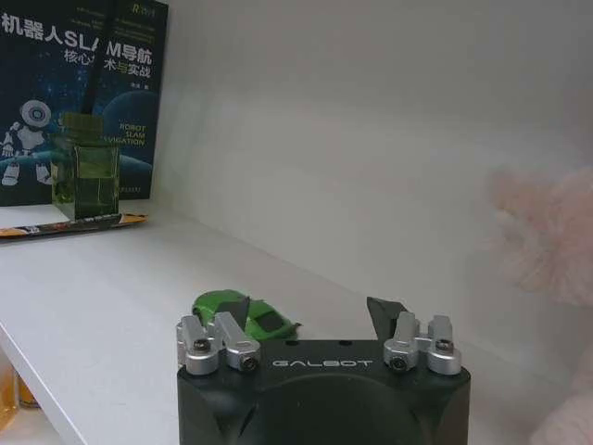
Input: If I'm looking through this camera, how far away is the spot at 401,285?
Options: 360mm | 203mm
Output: 360mm
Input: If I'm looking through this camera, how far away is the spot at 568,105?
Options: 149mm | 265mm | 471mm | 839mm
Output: 265mm
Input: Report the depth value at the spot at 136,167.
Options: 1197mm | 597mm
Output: 597mm
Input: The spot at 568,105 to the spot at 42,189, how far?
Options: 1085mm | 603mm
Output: 603mm
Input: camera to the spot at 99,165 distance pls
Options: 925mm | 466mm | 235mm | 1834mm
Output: 466mm
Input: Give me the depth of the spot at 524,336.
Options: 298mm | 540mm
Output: 298mm
